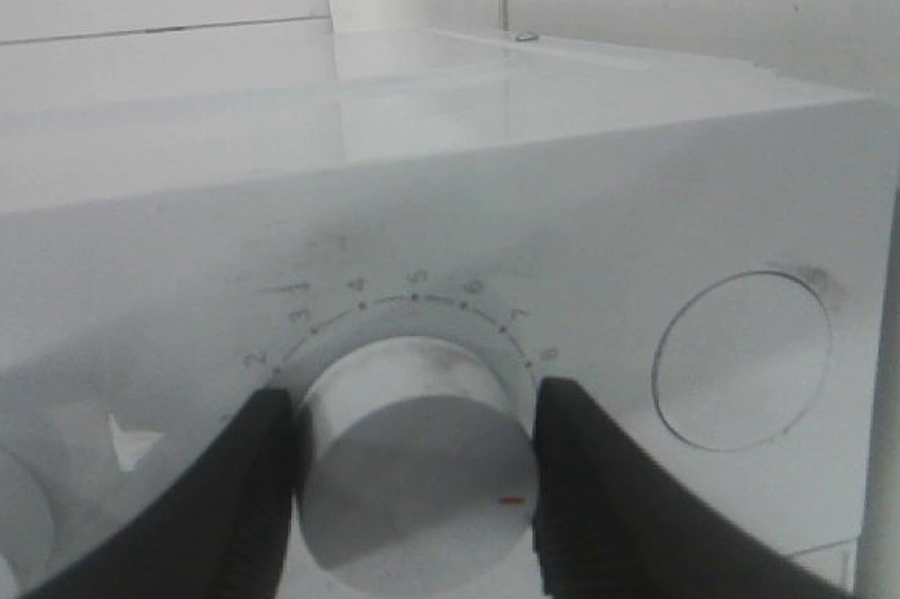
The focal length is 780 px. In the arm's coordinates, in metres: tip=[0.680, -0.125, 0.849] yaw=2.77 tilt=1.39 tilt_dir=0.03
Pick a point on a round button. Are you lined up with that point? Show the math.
Round button: at (746, 361)
Spot straight below the gripper: (403, 448)
Offset right in the picture ≈ -0.007 m, ignoring height (the point only appears right of the landing spot because of the viewpoint)
Offset up in the picture ≈ -0.003 m
Picture right, in the arm's axes = (cos(yaw), sin(yaw)) = (cos(2.77), sin(2.77)) = (-0.932, 0.363)
Picture up, in the arm's axes = (-sin(yaw), cos(yaw)) = (-0.363, -0.932)
Move = offset right * picture right + offset up * picture up = -0.007 * (-0.932, 0.363) + (-0.003) * (-0.363, -0.932) = (0.008, 0.000) m
New position = tip + move = (0.680, -0.125) + (0.008, 0.000) = (0.688, -0.125) m
Distance to move = sqrt(0.008^2 + 0.000^2) = 0.008 m
Lined up (within 0.02 m)? 0.008 < 0.02, so yes
